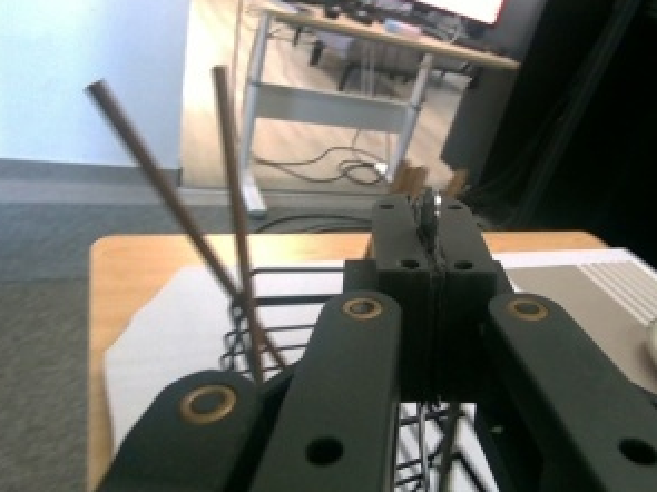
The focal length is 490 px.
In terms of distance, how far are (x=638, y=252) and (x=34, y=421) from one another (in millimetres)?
1737

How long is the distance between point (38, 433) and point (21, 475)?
0.09m

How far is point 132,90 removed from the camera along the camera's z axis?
5.388 feet

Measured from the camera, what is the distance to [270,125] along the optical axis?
265.4cm

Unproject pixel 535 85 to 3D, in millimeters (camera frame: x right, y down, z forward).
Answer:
(796, -617, 1768)

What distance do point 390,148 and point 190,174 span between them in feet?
3.85

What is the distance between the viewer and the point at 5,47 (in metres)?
1.47

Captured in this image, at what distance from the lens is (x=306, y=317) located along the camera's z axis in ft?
1.52

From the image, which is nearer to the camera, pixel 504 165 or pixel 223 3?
pixel 504 165

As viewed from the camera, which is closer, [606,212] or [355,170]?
[606,212]

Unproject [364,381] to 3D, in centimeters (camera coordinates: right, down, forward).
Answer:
(0.5, 1.7, 6.0)

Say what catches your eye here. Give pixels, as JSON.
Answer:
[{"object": "thin silver utensil handle", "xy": [426, 210]}]

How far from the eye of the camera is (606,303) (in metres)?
0.60

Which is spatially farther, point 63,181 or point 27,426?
point 63,181

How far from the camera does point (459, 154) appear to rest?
7.600ft

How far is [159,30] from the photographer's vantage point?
1.56 meters

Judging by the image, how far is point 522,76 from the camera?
5.775ft

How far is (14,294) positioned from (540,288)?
1.25 m
